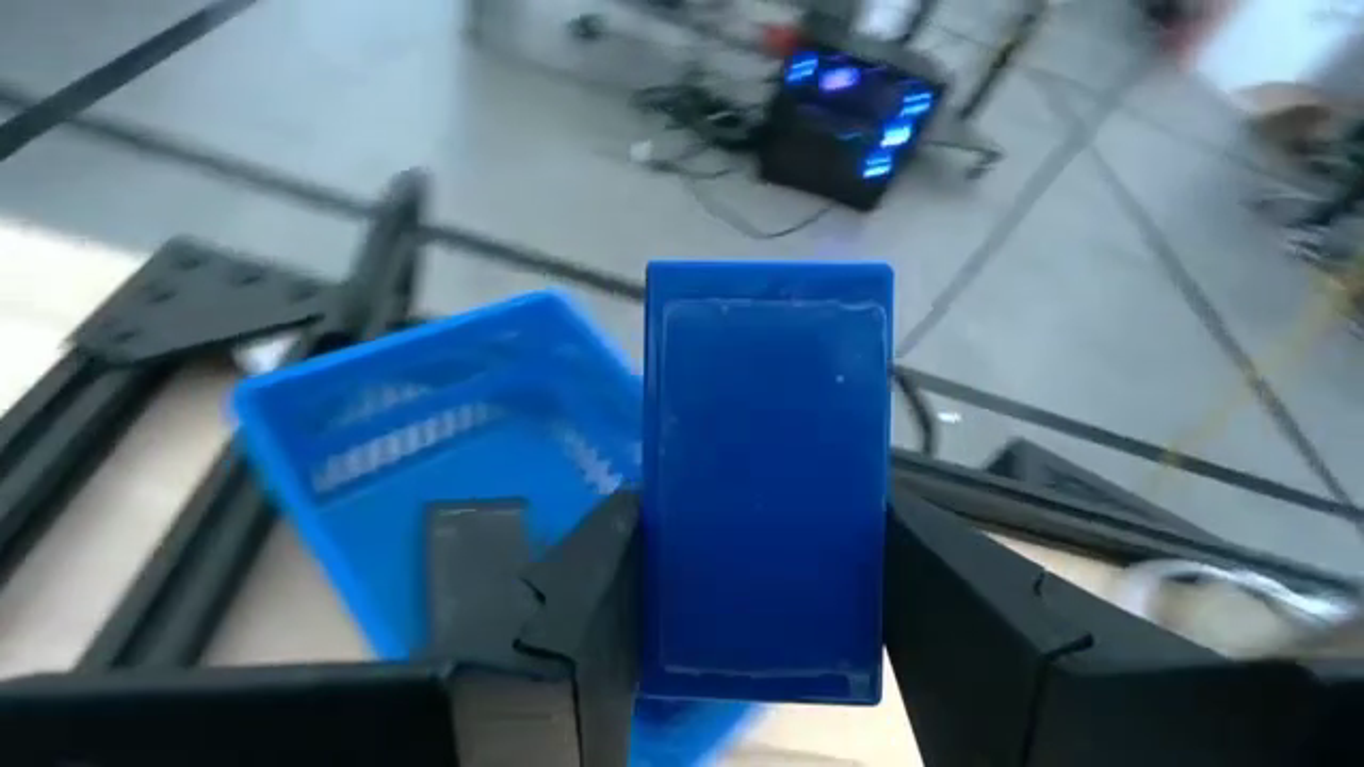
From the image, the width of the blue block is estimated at three centimetres.
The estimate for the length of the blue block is six centimetres.
